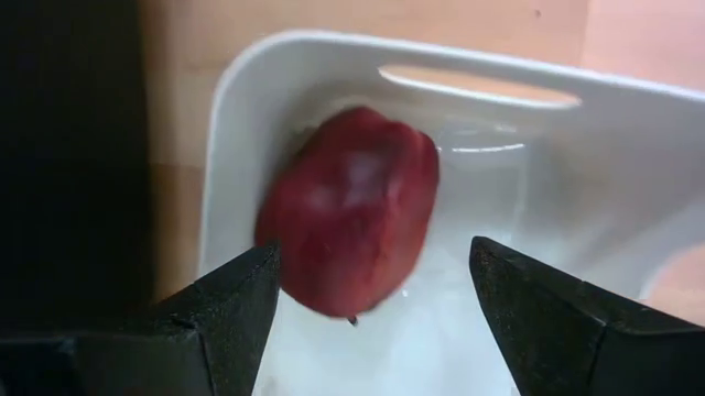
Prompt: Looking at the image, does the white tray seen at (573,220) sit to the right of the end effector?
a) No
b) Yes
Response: b) Yes

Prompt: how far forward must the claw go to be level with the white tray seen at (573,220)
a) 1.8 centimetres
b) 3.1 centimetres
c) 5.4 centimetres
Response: c) 5.4 centimetres

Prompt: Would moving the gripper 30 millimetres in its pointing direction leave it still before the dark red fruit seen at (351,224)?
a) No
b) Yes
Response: a) No

